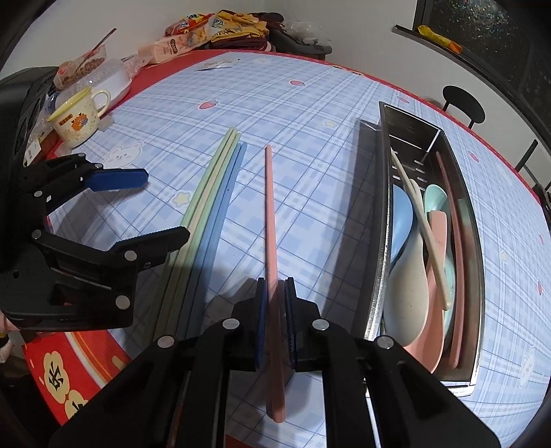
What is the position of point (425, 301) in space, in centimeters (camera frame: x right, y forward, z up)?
(8.5, 9.2, -4.1)

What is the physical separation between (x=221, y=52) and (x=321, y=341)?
27.97 inches

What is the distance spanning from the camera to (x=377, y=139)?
20.7cm

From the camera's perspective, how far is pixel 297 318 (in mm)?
85

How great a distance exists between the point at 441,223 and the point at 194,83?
43.8 cm

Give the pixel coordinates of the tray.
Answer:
(477, 241)

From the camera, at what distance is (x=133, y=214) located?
16.0 cm

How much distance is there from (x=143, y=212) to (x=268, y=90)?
259 mm

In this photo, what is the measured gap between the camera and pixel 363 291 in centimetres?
12.1

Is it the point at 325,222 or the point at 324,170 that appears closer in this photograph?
the point at 325,222

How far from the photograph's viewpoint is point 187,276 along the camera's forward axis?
134mm

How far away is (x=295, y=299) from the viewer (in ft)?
0.325

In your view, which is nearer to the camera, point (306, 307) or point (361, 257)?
point (306, 307)

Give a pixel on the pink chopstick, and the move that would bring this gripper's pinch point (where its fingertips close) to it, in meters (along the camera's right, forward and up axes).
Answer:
(270, 221), offset (-0.004, 0.027, 0.042)

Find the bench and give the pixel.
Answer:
(464,104)

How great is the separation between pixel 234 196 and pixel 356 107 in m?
0.241

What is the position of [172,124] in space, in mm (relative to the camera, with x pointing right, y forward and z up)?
(-136, 234, 140)

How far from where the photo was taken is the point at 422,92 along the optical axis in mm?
751

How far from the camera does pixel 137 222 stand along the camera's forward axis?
0.512 feet

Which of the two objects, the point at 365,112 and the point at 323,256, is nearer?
the point at 323,256
